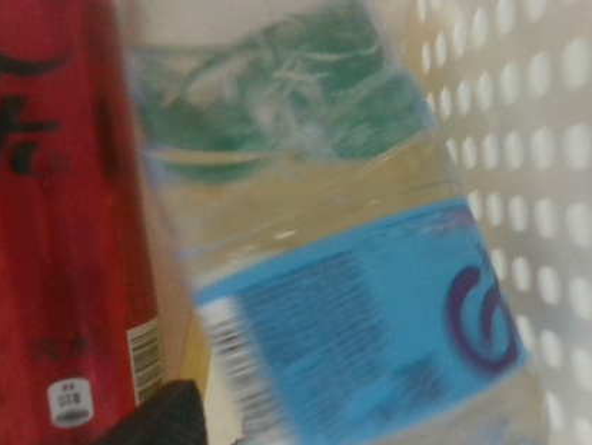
- Please say if the red cola can near (x=29, y=231) is on the left or right of the tool.
Options: right | left
- left
- How far is the red cola can near (x=29, y=231) beyond where the jaws currently end, along the gripper axis?
Options: 8.0 centimetres | 5.6 centimetres | 11.4 centimetres | 3.9 centimetres
- 5.6 centimetres
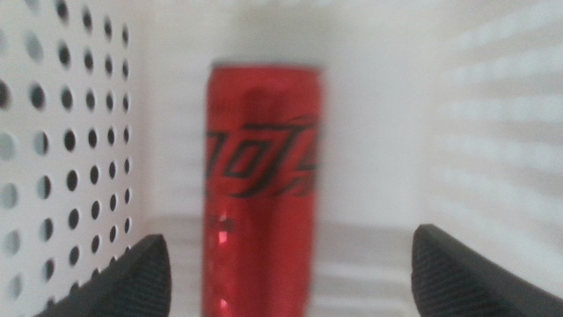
- Please say if the red cola can near (x=259, y=190) is on the left or right of the tool.
Options: right | left
- left
- How far is the dustbin near (x=53, y=132) beyond where the jaws currently end, along the gripper axis?
Options: 4.2 centimetres | 2.3 centimetres
- 4.2 centimetres
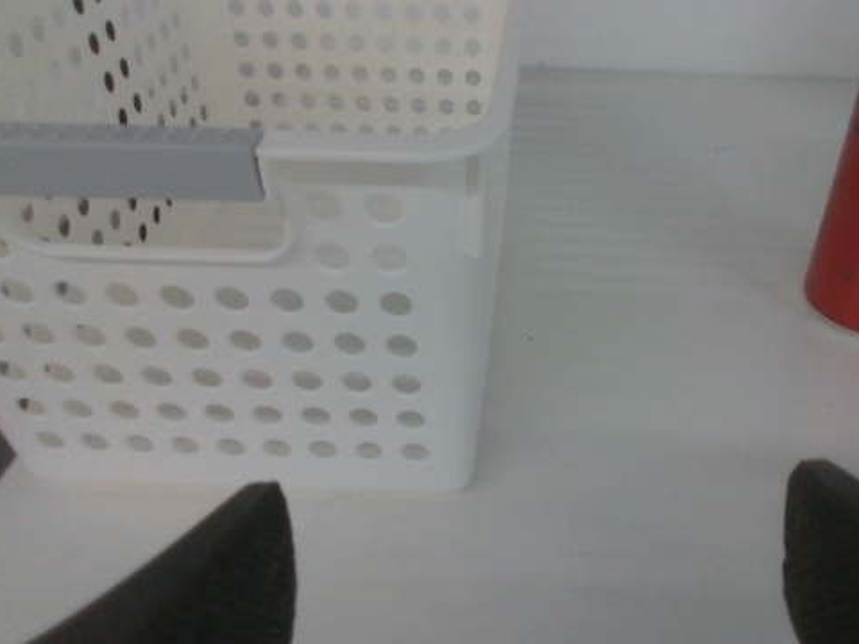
- Please say if the dustbin near (x=255, y=269) is on the left or right of the tool.
Options: left | right
- left
- How far is the dustbin near (x=255, y=269) beyond where the jaws currently end, along the gripper axis?
Options: 10.1 centimetres | 5.7 centimetres
- 10.1 centimetres
